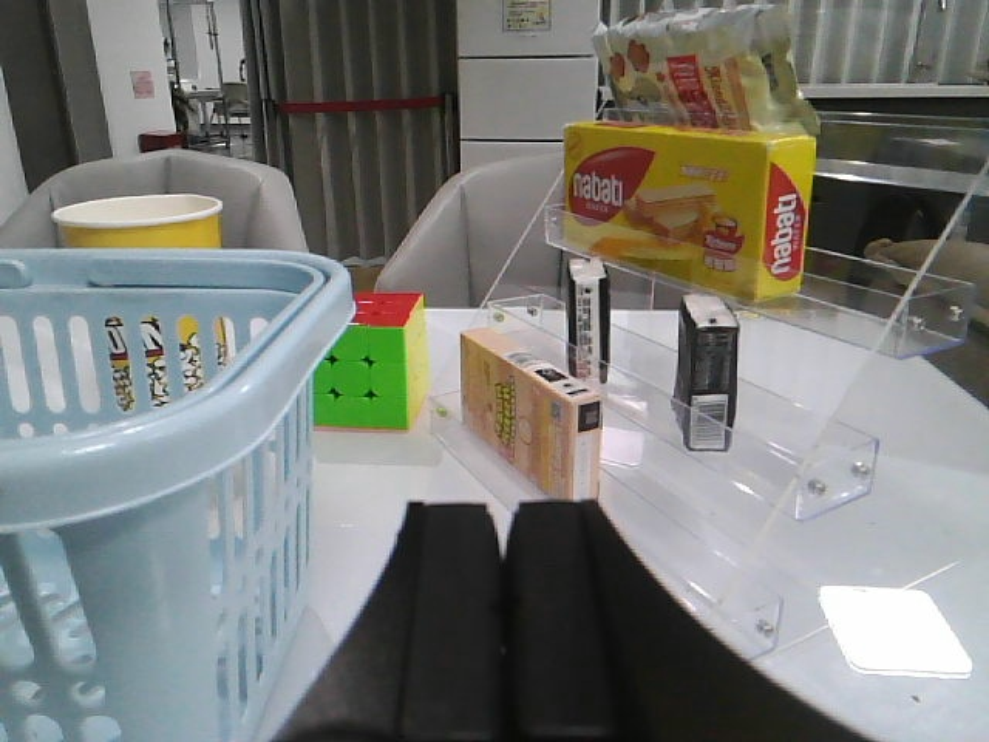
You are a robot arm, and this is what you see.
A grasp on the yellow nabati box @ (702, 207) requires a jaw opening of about 9.1 cm.
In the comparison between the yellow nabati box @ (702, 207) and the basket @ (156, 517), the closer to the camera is the basket.
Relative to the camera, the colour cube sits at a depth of 60.0 cm.
